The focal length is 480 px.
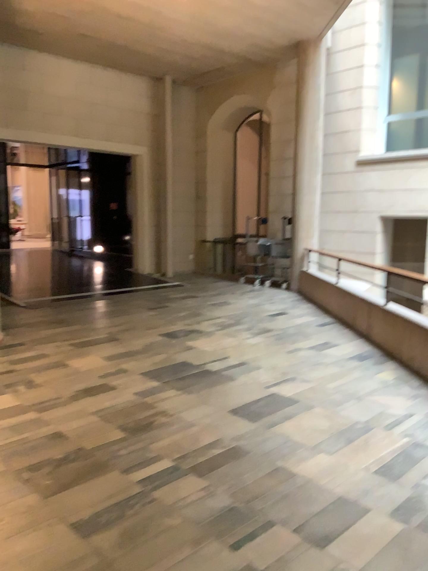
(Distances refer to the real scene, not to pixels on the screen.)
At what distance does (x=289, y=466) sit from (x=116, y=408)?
150 centimetres

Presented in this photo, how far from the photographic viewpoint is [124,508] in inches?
97.7

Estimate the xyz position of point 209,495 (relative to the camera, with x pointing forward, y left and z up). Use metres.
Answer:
(2.61, 0.03, -1.16)

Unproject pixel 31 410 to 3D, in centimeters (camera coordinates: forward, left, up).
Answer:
(369, 143, -98)

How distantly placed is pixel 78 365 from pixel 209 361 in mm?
1314

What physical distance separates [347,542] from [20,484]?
179cm

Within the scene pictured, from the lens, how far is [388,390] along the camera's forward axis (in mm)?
4199

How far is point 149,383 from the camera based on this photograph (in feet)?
14.0

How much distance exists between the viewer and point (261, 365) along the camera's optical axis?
4781 millimetres

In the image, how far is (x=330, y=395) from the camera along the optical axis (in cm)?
408

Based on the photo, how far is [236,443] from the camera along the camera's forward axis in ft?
10.5

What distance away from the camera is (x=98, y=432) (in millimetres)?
3338

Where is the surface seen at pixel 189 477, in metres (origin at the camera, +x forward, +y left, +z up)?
(2.79, 0.15, -1.13)

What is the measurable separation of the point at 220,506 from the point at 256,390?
5.61 ft

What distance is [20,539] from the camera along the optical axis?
2254mm

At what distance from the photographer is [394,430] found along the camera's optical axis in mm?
3414

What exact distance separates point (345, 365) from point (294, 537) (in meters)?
2.76
